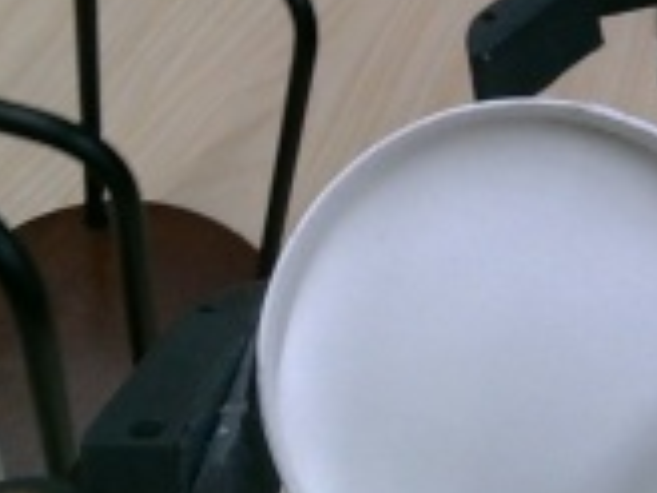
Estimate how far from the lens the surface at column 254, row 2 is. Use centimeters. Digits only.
43.6

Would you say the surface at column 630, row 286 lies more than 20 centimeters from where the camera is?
No

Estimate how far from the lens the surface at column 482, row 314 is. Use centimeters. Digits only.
8.3

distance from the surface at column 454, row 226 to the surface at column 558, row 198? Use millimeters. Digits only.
11

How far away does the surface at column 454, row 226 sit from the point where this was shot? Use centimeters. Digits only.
8.5

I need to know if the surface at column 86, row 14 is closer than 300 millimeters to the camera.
Yes

